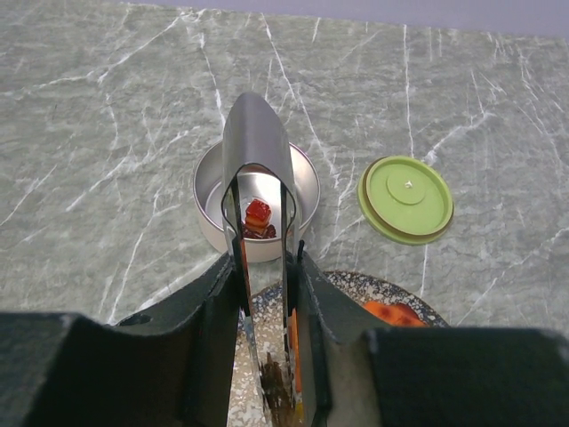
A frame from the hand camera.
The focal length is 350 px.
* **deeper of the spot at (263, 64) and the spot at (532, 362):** The spot at (263, 64).
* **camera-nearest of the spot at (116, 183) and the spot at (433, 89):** The spot at (116, 183).
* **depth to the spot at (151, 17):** 48.9 cm.
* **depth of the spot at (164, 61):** 45.4 cm.
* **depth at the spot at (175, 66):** 45.3 cm.
